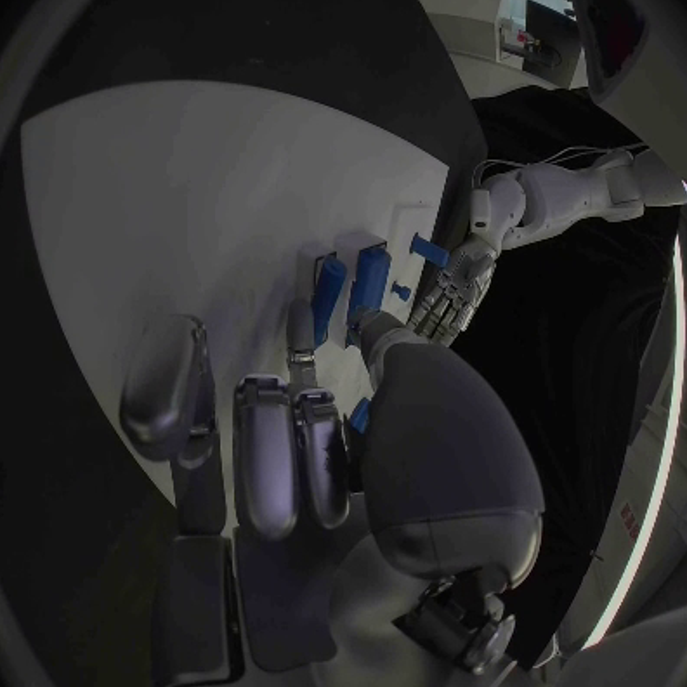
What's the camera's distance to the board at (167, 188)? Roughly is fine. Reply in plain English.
Looks like 6 centimeters.
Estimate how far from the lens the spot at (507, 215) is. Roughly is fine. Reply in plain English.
I'd estimate 34 centimeters.
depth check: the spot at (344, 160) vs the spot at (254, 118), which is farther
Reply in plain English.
The more distant is the spot at (344, 160).
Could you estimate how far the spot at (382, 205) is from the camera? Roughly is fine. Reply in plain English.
The depth is 18 centimeters.
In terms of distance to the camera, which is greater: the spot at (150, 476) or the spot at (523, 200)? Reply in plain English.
The spot at (523, 200) is the farther one.
